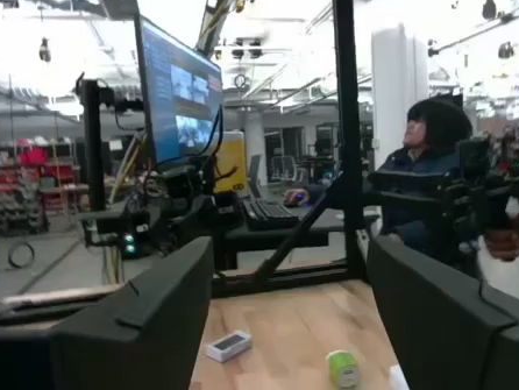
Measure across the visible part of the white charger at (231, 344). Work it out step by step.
Physical span ~ 6.7 cm
Edges: (208, 356), (250, 336)
Span in pixels = sqrt((250 - 208)**2 + (356 - 336)**2) = 47 px
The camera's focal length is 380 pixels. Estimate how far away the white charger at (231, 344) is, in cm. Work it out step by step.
Depth = focal length * physical span / span in pixels = 380 * 6.7 / 47 = 54.2 cm
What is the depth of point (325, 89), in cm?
482.5
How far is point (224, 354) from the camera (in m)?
0.523
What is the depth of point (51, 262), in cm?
404.7
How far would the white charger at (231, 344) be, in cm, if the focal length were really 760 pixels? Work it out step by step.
Depth = focal length * physical span / span in pixels = 760 * 6.7 / 47 = 108.3 cm
